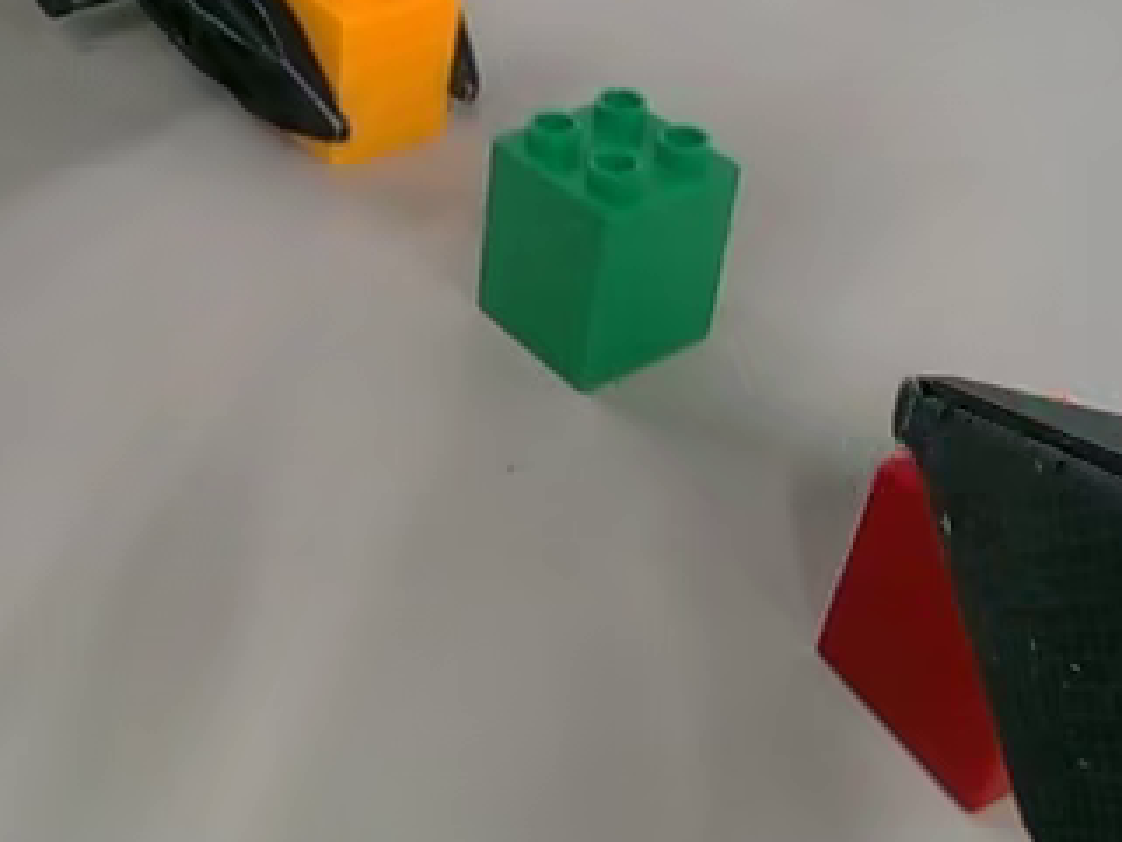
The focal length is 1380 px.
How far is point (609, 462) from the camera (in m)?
0.236
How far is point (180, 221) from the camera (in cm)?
29.5
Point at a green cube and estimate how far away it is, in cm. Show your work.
Position in the image: (606, 200)
Endpoints: (488, 229), (721, 252)
Size in pixels = √((721 - 488)² + (252 - 229)²) = 234 px
Physical size ≈ 4.2 cm
Depth = focal length · physical size / size in pixels = 1380 · 4.2 / 234 = 24.8 cm
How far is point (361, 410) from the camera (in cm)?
24.7
